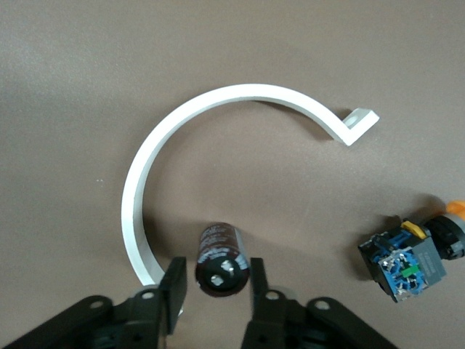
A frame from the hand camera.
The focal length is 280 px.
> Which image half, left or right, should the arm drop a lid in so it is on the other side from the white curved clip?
right
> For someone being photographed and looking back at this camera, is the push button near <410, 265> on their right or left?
left
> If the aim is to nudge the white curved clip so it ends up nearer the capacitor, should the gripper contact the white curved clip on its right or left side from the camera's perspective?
left
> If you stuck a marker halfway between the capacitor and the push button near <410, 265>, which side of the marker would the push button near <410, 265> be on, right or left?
right
